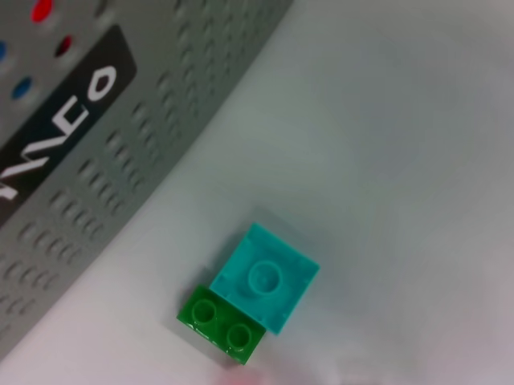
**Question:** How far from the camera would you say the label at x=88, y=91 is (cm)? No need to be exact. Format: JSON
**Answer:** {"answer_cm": 10}

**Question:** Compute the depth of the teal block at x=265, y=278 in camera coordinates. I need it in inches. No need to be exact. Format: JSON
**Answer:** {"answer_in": 7}

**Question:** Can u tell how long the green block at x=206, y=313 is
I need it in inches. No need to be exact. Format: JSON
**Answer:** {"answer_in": 1}

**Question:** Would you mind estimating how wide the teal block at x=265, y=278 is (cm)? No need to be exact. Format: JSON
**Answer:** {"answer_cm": 3}

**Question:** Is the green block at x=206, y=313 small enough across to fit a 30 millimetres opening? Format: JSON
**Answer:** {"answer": true}

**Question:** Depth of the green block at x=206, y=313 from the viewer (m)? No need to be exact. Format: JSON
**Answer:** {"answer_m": 0.18}

